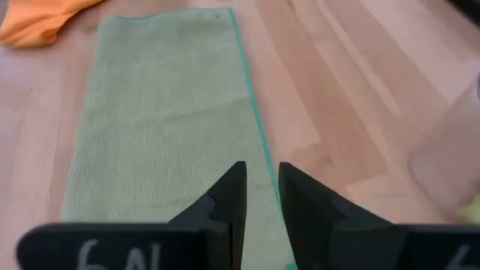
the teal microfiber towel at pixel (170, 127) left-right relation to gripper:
Left.
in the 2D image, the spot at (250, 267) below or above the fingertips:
Below.
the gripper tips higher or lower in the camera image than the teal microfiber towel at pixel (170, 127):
Lower.
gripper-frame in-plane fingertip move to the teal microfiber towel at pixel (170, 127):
Left 8.8 cm, down 3.2 cm.
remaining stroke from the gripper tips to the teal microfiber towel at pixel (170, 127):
16.2 cm.
